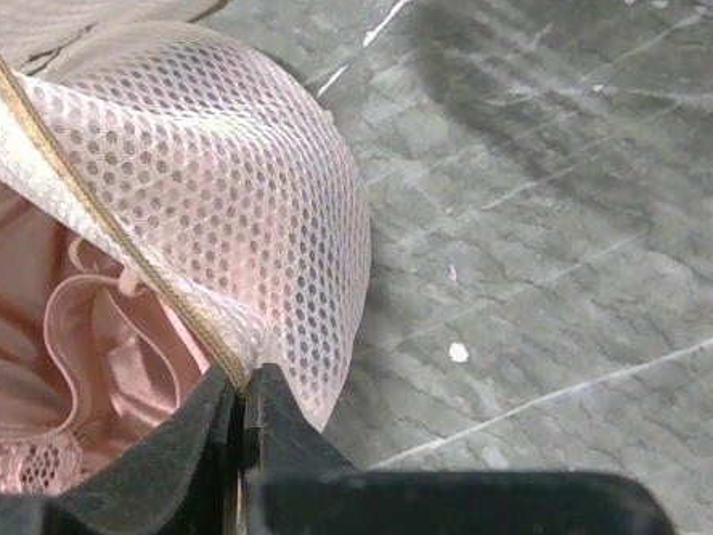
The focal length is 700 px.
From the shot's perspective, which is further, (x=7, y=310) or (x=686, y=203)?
(x=686, y=203)

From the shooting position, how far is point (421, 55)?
0.948ft

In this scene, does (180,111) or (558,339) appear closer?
(180,111)

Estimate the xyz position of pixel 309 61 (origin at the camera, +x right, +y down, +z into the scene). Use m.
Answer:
(-0.021, -0.088, 0.301)

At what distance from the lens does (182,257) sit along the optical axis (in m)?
0.17

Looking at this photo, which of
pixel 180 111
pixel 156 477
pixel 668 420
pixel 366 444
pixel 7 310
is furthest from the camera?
pixel 366 444

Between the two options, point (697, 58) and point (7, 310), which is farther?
point (697, 58)

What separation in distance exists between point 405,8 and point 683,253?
14.3cm

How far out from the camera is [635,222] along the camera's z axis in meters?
0.26

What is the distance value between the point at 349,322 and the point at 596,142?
11.8 centimetres

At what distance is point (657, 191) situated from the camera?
25.8 centimetres

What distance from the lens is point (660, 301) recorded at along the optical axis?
25.1 centimetres

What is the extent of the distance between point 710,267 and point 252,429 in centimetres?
20.2

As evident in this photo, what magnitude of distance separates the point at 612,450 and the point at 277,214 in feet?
0.47

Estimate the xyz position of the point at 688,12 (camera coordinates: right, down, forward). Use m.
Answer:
(0.118, -0.091, 0.266)

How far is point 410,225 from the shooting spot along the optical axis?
0.28m

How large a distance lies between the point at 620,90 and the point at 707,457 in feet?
0.43

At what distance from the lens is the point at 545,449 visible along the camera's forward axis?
251 millimetres

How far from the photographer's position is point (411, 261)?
0.901ft

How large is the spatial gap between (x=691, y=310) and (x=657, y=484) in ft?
0.19

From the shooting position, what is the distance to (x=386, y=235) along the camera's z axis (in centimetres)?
27.9

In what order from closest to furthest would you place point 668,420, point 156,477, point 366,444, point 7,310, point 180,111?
point 156,477 < point 180,111 < point 7,310 < point 668,420 < point 366,444

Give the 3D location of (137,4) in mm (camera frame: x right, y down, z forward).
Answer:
(-64, -77, 199)
